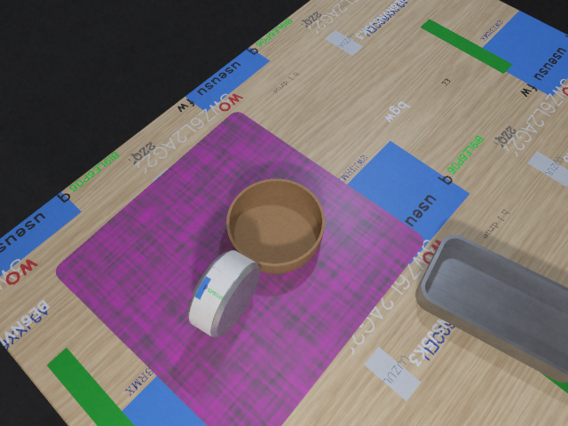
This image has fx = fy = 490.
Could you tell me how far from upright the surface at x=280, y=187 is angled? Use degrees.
4
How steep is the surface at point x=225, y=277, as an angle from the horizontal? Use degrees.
6
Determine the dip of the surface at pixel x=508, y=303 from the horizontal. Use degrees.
0
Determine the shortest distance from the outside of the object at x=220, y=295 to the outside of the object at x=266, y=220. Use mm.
5
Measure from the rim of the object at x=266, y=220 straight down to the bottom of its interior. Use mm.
29
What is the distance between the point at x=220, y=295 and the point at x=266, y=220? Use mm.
149
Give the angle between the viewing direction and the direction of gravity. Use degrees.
28
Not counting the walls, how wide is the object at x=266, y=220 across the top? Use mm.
104
